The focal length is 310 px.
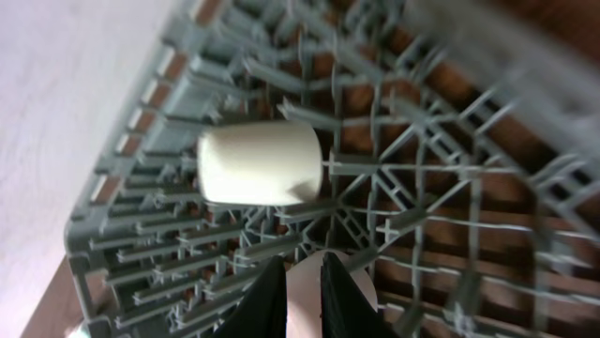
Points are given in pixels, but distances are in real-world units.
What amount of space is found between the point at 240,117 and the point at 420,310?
0.259 metres

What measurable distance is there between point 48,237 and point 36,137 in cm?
26.5

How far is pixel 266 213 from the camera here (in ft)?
1.052

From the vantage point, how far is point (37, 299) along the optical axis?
0.721 metres

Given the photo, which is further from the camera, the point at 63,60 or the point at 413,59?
the point at 63,60

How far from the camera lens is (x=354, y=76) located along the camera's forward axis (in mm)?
269

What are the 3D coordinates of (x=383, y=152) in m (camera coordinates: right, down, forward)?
(0.072, -0.012, 0.252)

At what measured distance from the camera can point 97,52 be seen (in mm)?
391

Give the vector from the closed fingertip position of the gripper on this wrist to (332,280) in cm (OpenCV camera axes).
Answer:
(0.9, -0.5, -1.5)

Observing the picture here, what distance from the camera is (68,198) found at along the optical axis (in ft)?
1.791

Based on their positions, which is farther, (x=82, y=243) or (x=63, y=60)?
(x=82, y=243)

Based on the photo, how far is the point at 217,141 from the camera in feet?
0.722

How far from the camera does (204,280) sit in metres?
0.381

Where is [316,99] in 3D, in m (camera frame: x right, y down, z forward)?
(0.019, -0.065, 0.294)

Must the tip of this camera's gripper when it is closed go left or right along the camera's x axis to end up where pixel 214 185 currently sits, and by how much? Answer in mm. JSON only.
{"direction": "left", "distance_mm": 60}

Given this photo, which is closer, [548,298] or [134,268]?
[548,298]

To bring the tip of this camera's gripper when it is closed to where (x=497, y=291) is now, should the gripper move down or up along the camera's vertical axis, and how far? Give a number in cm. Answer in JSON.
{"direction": "down", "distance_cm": 5.3}

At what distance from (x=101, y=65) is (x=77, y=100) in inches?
2.59

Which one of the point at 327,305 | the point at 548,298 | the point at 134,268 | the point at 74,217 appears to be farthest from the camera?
the point at 134,268

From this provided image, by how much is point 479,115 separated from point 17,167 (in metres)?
0.596

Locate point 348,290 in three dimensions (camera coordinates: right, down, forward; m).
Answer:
(0.012, 0.029, 0.072)

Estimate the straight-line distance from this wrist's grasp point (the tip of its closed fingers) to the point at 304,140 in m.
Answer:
0.149

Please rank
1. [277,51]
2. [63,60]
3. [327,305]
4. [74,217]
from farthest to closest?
1. [74,217]
2. [63,60]
3. [277,51]
4. [327,305]

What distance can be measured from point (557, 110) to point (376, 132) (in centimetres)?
12.3

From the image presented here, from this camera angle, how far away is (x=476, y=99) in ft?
0.719

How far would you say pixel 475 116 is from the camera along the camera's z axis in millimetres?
218

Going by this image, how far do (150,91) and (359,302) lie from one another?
13.06 inches
